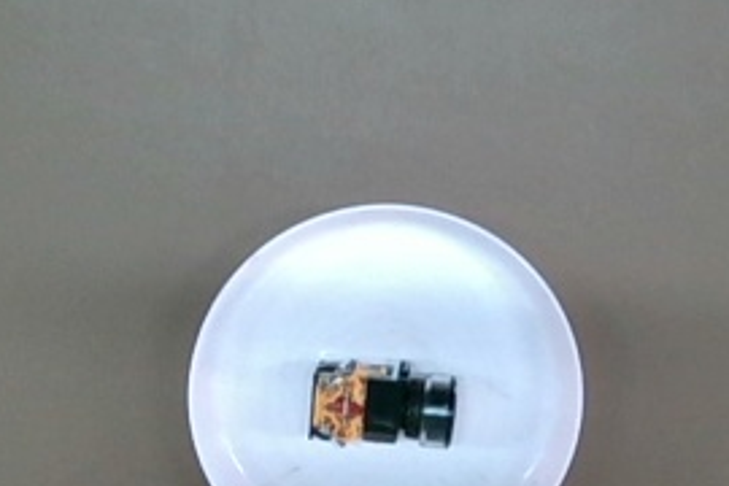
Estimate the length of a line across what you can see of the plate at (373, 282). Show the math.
True span ≈ 18.5 cm
Edges: (190, 396), (581, 396)
Span in the image = 581 - 190 = 391 px
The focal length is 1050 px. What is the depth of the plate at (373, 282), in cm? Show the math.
Depth = focal length · true span / span in the image = 1050 · 18.5 / 391 = 49.7 cm
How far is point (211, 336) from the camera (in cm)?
48.5
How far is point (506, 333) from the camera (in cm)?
50.5
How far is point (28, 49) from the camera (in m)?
0.467
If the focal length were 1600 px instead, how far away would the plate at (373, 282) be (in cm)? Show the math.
Depth = focal length · true span / span in the image = 1600 · 18.5 / 391 = 75.7 cm
